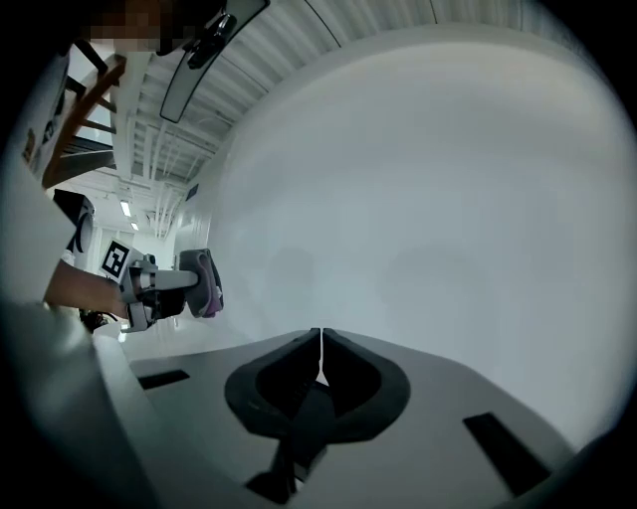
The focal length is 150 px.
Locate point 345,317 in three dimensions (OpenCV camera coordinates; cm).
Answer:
(6.2, 14.6, 32.6)

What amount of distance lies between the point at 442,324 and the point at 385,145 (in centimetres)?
42.0

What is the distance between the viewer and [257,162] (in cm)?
62.0

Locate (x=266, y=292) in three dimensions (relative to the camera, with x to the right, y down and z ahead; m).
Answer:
(-0.176, 0.129, 0.477)

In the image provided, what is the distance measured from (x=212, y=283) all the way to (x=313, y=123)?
2.018 feet

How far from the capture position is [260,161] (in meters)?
0.60

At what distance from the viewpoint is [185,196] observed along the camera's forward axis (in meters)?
1.29

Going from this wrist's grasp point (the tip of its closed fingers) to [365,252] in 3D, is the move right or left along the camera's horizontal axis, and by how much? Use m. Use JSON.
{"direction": "right", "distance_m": 0.109}

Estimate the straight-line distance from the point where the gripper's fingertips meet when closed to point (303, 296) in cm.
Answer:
29.9

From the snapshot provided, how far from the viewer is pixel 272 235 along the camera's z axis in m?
0.49

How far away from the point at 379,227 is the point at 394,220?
34 mm

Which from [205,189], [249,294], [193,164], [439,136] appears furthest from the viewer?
[193,164]

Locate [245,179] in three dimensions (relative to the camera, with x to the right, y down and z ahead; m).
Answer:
(-0.363, -0.371, 0.651)

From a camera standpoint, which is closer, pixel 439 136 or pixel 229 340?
pixel 439 136

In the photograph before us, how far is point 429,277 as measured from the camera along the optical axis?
24.4 centimetres

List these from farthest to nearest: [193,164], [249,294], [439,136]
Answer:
[193,164] → [249,294] → [439,136]

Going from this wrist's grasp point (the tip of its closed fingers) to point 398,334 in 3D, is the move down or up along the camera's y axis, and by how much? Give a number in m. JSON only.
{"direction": "down", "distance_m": 0.109}

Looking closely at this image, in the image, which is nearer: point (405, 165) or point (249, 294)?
point (405, 165)

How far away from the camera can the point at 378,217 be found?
1.007ft

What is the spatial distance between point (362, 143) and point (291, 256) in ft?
1.24

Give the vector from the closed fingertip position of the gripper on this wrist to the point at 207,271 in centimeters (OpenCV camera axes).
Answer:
(-20.1, -2.0, 13.5)

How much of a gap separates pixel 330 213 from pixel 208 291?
12.64 inches

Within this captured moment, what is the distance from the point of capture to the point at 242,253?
0.58m

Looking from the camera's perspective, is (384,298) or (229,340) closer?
(384,298)

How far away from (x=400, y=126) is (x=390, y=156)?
0.10 metres

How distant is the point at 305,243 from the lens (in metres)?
0.41

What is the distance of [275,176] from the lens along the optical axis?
521mm
